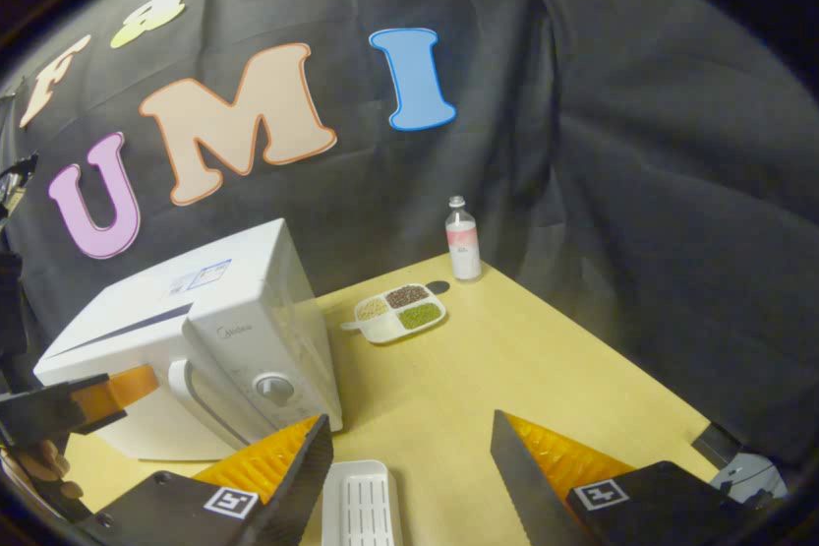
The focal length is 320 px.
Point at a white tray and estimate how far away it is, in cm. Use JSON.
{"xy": [380, 328], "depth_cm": 54.9}
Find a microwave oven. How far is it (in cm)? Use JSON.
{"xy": [210, 318], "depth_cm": 24.3}
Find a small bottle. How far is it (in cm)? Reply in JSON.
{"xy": [459, 224], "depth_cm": 57.3}
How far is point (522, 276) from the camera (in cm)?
88.6
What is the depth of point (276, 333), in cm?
27.0
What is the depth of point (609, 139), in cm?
57.0
